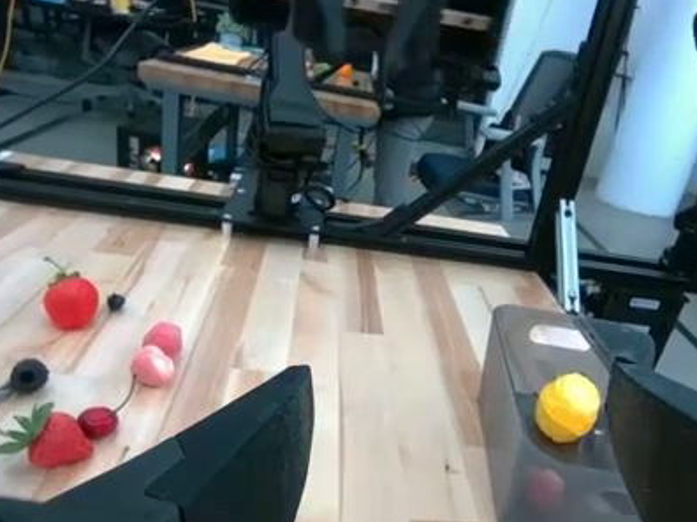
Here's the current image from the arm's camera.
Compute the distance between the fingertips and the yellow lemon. Something like 0.354 m.
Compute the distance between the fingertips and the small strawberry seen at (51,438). Something like 0.318 m.
